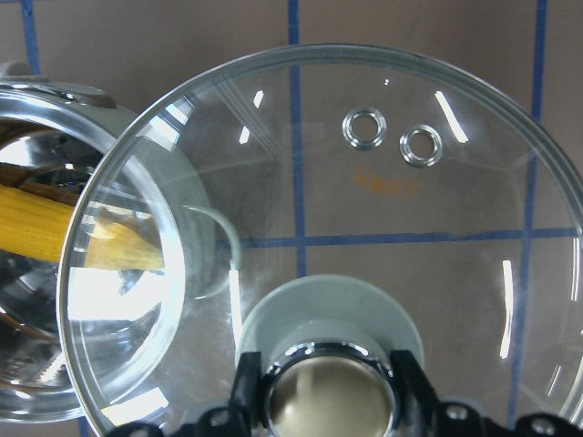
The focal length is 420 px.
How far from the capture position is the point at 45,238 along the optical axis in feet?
1.072

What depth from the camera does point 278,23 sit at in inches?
15.36

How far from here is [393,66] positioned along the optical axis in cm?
17.2

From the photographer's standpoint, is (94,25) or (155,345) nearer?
(155,345)

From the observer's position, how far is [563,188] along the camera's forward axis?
17.9 centimetres

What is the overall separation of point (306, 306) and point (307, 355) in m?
0.021

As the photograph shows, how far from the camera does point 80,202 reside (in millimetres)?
191

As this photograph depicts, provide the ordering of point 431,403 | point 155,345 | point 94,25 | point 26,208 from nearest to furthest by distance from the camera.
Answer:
point 431,403, point 155,345, point 26,208, point 94,25

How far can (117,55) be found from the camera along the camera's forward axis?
0.391m

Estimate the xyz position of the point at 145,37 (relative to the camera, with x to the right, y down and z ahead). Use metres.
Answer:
(-0.140, -0.165, 0.389)

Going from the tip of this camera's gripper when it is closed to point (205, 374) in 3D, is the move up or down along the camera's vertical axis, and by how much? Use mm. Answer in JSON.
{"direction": "down", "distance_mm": 31}

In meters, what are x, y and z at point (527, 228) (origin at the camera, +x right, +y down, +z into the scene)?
(0.221, 0.012, 0.402)

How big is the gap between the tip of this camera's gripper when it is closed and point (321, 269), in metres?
0.261

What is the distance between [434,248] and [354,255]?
0.080 m

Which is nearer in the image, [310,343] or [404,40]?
[310,343]

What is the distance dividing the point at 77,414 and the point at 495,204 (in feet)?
1.280

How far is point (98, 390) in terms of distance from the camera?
206mm

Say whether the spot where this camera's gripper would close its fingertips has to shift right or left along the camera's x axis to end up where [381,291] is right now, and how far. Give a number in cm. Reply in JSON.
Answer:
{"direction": "right", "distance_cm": 1.9}

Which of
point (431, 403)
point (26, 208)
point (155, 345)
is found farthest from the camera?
point (26, 208)

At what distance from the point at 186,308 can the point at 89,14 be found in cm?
30.3

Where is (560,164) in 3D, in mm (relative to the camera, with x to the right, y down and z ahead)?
(110, -21, 175)

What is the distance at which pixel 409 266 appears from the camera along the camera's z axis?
0.432m

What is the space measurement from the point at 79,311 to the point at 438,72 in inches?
7.65

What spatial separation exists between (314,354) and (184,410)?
13.1 cm

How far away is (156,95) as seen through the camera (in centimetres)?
39.9

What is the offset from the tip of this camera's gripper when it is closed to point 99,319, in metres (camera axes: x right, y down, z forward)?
(-0.109, -0.009, 0.049)

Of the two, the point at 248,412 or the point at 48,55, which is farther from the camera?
the point at 48,55
